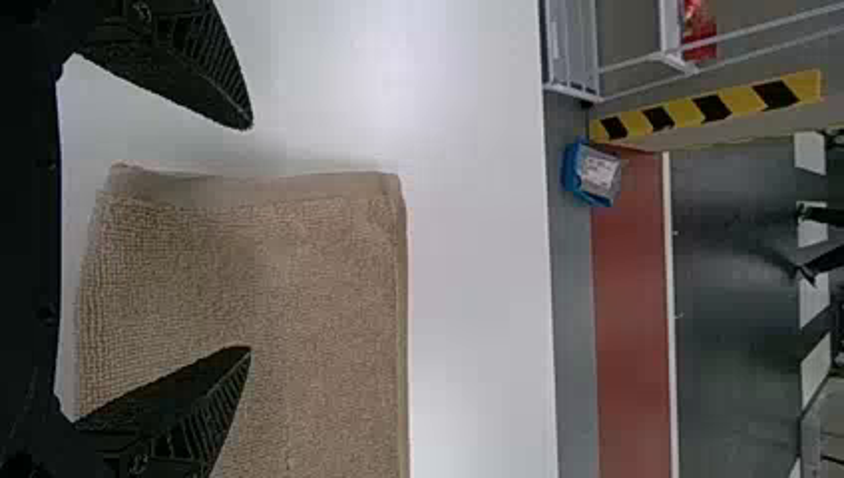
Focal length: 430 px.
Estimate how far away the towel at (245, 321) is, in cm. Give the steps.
Physical size ≈ 17.0 cm
Opposite edges: (78, 321), (407, 321)
Size in the image = 407 - 78 = 329 px
Distance from the camera = focal length * physical size / size in the image = 430 * 17.0 / 329 = 22.2 cm
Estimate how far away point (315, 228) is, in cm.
24.4
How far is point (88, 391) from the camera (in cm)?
18.4
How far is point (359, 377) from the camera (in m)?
0.264
